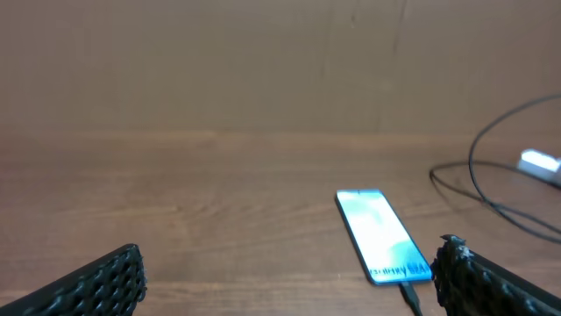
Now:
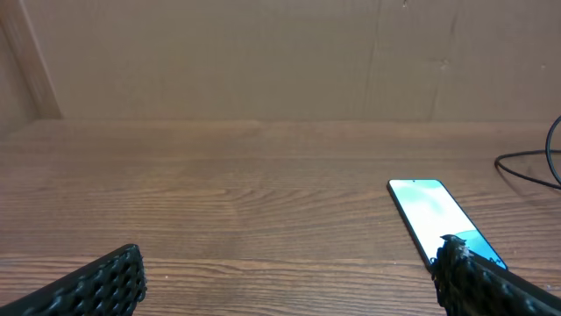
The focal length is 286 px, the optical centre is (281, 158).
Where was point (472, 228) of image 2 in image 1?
[408, 239]
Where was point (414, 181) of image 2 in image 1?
[359, 192]
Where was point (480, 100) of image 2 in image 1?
[420, 113]
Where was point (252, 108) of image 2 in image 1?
[206, 117]
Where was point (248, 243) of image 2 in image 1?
[200, 264]
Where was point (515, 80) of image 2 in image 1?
[449, 95]
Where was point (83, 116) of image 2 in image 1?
[15, 123]
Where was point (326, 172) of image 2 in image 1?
[279, 185]
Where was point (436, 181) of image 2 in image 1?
[379, 192]
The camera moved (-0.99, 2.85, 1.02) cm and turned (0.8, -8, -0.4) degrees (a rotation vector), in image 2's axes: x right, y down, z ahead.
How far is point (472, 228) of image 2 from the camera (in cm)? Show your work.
Same point in image 1: (408, 239)
Lens distortion: small
With the camera's turn undone = (408, 239) rotated by (-0.8, 8, 0.4) degrees = (459, 251)
Disparity in y = 251 - 228 = 23 px
Pixels from centre = 251 - 158 = 93 px
Depth = (focal length × move down - pixels from centre × move ahead) / disparity = (286 × 2.85 - 93 × 1.02) / 23 = (815.1 - 94.86) / 23 = 720.24 / 23 = 31.3 cm
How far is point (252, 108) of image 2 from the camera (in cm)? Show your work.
Same point in image 1: (206, 117)
Lens distortion: small
With the camera's turn undone = (206, 117) rotated by (-0.8, 8, 0.4) degrees = (248, 122)
Disparity in y = 122 - 108 = 14 px
Pixels from centre = 122 - 158 = -36 px
Depth = (focal length × move down - pixels from centre × move ahead) / disparity = (286 × 2.85 - (-36) × 1.02) / 14 = (815.1 - (-36.72)) / 14 = 851.82 / 14 = 60.8 cm
